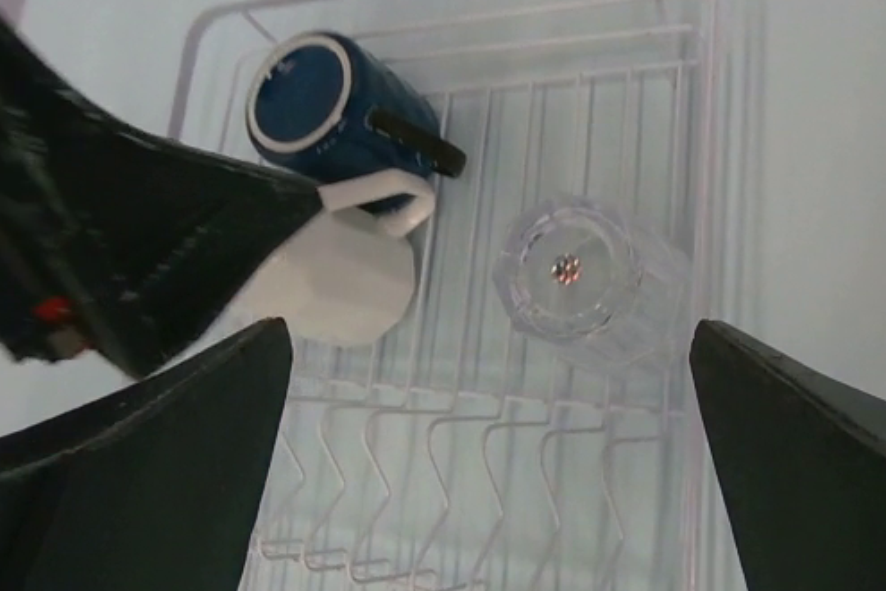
[request] If the white mug located at (x=337, y=280) were picked up and set down at the rack located at (x=480, y=504), which way would it have moved across the image: left or right?
[reply] right
[request] Say left or right: where is the dark blue mug located at (x=333, y=117) relative to the gripper in the picture?
[reply] left
[request] In the image, should the white mug located at (x=337, y=280) move up or down to reach the rack located at (x=480, y=504)?
[reply] down
[request] To get the white mug located at (x=337, y=280) onto the dark blue mug located at (x=333, y=117), is the required image direction down or up?
[reply] up
